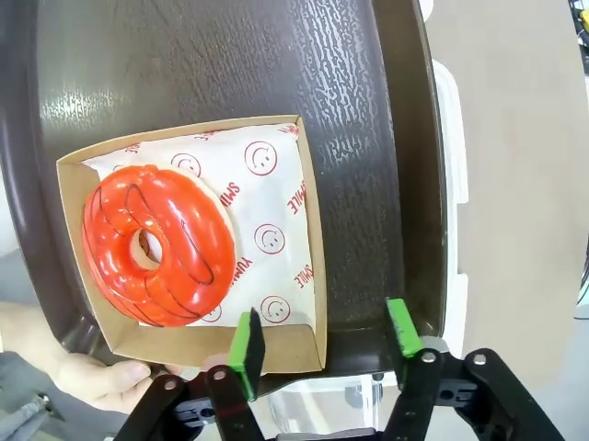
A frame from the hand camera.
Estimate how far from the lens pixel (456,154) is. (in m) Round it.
0.36 meters.
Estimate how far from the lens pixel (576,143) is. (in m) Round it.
0.35 meters.
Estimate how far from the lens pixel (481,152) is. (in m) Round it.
0.38 meters.
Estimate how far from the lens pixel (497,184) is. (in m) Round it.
0.39 meters.
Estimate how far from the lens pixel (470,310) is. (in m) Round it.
0.44 meters.
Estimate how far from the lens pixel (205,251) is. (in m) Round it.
0.15 meters.
